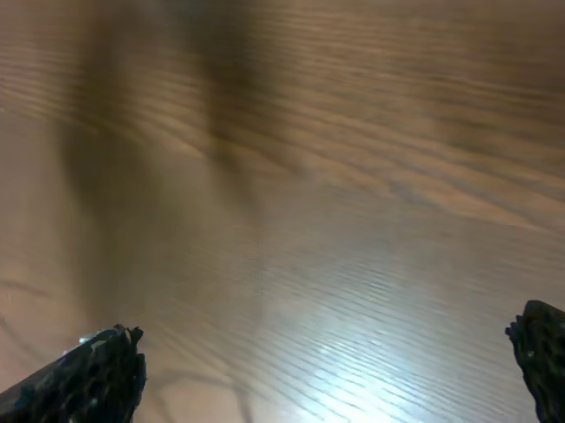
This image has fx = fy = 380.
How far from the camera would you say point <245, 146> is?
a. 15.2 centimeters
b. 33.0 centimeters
b
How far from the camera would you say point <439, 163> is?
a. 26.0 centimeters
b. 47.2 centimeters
a
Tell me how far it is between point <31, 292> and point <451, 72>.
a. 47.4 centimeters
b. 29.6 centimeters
a
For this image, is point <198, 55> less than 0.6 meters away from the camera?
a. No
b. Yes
b
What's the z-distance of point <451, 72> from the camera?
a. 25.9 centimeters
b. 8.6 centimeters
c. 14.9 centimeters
a
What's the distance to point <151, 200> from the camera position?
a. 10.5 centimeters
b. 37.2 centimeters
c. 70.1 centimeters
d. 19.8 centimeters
b
